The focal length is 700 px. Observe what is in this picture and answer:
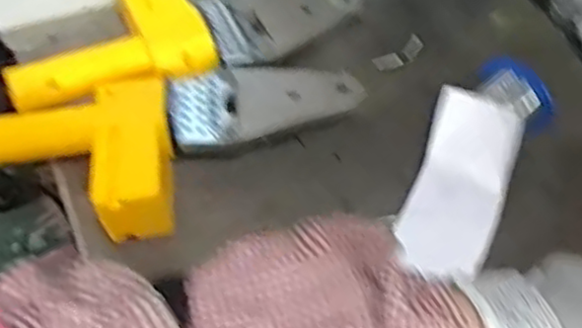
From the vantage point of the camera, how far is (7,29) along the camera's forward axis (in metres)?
0.59

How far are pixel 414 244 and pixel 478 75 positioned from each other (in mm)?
138

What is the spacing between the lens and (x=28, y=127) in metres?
0.51

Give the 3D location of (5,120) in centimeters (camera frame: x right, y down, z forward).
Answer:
(-19.7, -3.1, 51.3)

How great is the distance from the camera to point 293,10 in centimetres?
57.8

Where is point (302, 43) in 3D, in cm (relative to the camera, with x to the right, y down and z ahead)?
(0.9, -9.8, 57.2)

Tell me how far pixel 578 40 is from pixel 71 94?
0.40 meters

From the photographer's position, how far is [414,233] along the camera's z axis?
18.34 inches

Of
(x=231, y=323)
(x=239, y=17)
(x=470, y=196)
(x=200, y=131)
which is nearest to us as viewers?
(x=231, y=323)

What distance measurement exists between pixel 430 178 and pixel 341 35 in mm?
176

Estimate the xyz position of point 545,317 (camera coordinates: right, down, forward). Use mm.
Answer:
(124, 75, 335)

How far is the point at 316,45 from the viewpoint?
0.58 m

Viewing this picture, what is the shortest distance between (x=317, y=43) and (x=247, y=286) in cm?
29.4

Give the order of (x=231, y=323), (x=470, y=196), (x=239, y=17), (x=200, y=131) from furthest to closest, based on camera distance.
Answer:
(x=239, y=17), (x=200, y=131), (x=470, y=196), (x=231, y=323)

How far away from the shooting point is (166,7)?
1.794 ft

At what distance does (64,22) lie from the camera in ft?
1.97

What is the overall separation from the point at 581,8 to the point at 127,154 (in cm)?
37.1

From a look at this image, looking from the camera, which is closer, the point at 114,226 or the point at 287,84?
the point at 114,226

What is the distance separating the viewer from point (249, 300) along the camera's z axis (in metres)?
0.33

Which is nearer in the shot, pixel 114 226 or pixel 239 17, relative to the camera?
pixel 114 226

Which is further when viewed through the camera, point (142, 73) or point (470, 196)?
point (142, 73)

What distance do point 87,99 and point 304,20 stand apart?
179 millimetres

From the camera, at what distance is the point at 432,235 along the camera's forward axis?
0.46 metres
